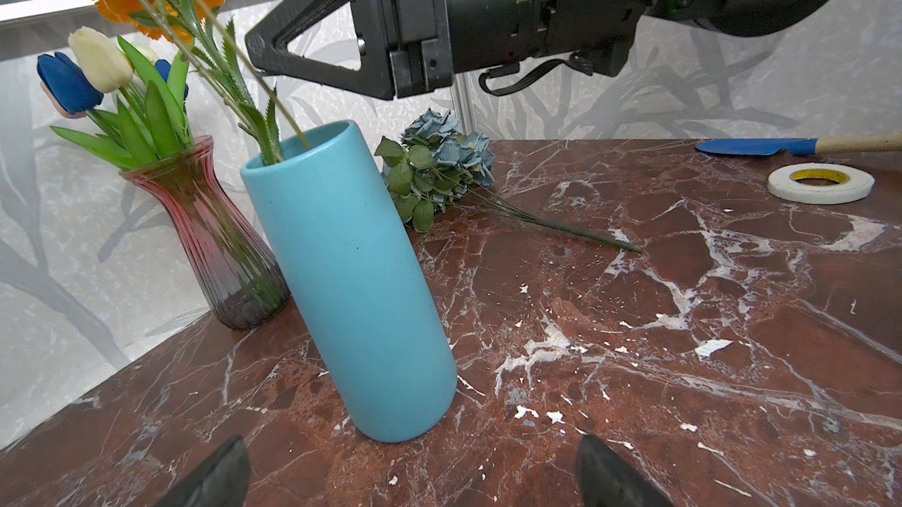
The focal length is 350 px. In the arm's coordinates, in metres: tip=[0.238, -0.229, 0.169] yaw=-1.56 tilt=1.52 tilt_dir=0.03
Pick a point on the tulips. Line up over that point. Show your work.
Tulips: at (95, 64)
Spot straight below the gripper: below the image
Gap right in the image ≈ -0.229 m
Gap up in the image ≈ 0.271 m
Image right, in the arm's axes = (cos(yaw), sin(yaw)) = (cos(-1.56), sin(-1.56)) = (0.011, -1.000)
Image up, in the arm's axes = (-sin(yaw), cos(yaw)) = (1.000, 0.011)
Move = gap right × image right + gap up × image up = -0.229 × (0.011, -1.000) + 0.271 × (1.000, 0.011) = (0.268, 0.232) m
Goal = tip + move = (0.238, -0.229) + (0.268, 0.232) = (0.506, 0.003) m
Length of the move = √(0.268² + 0.232²) = 0.354 m
Lined up to begin with (within 0.02 m)? 0.354 ≥ 0.02, so no
